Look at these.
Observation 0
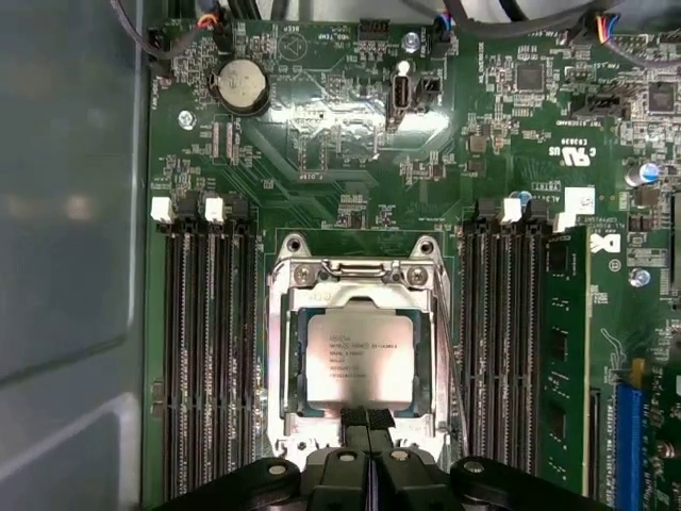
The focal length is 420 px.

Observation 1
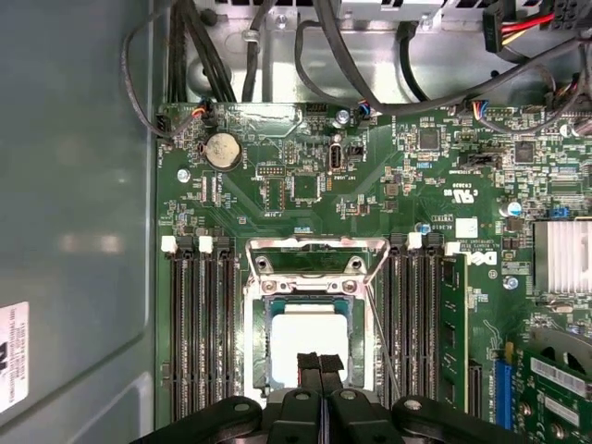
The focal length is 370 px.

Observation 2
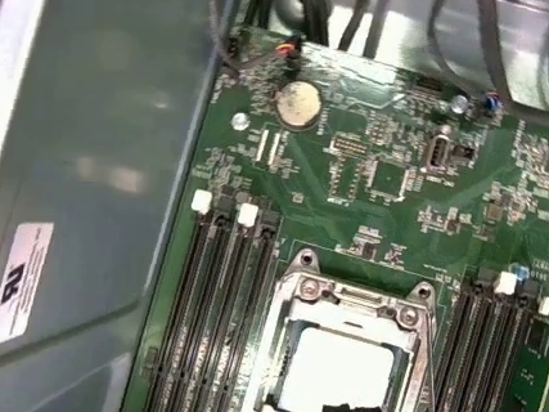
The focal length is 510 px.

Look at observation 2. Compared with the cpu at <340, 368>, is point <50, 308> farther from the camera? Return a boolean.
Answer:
false
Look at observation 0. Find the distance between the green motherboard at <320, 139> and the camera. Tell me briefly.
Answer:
The camera is 7.0 inches from the green motherboard at <320, 139>.
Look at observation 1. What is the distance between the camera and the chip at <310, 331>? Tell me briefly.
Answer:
The depth is 8.1 inches.
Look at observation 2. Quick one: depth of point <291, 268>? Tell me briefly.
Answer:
Roughly 9.1 inches.
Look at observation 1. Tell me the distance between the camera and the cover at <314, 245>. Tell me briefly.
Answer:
8.3 inches from the camera.
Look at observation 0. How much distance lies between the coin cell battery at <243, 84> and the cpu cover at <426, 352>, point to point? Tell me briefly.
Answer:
5.3 inches or so.
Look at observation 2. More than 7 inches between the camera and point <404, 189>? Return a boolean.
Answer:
true
